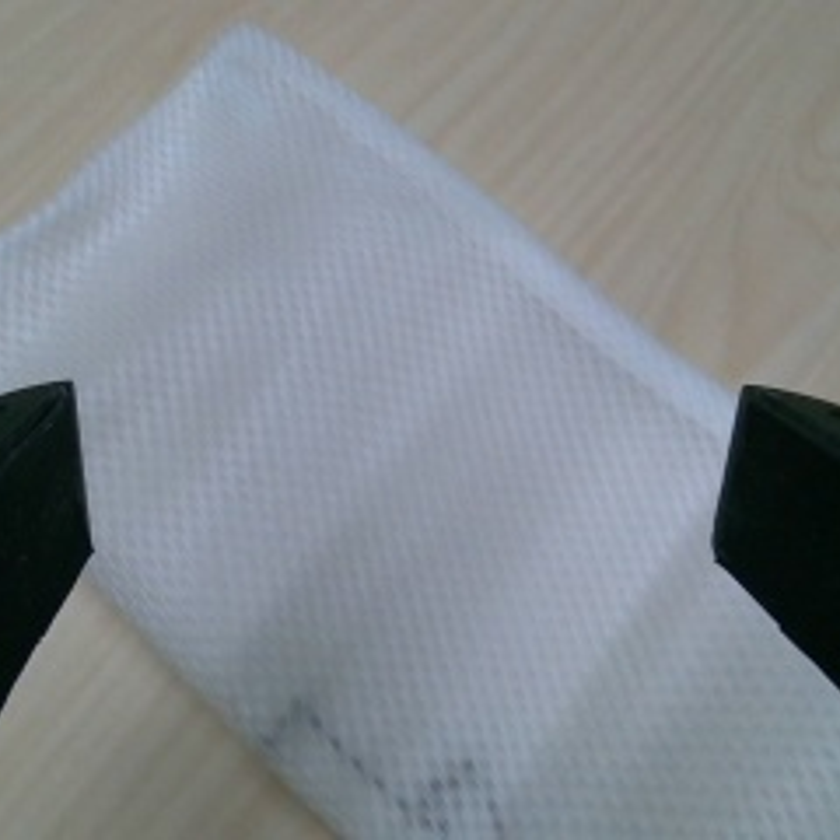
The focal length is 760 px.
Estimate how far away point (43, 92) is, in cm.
24.4
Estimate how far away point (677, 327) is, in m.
0.22
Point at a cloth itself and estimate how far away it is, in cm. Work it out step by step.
Position in the image: (404, 446)
Edges: (270, 758), (690, 367)
Span in pixels = √((690 − 270)² + (758 − 367)²) = 574 px
Physical span ≈ 15.3 cm
Depth = focal length × physical span ÷ span in pixels = 760 × 15.3 ÷ 574 = 20.3 cm
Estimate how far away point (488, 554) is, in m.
0.20
